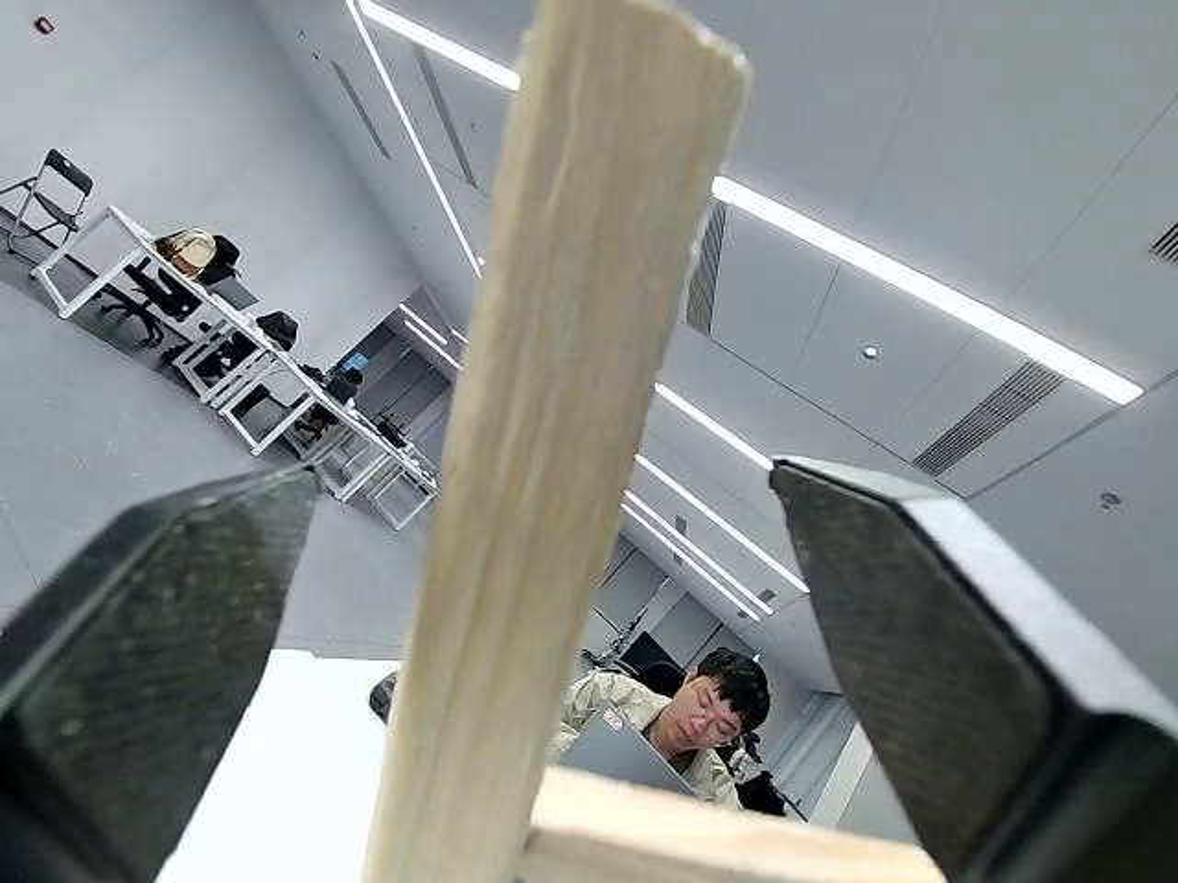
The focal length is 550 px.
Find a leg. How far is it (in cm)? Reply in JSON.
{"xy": [554, 424], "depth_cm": 6.8}
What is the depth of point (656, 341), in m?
0.070
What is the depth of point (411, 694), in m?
0.073
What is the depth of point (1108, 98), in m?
1.350
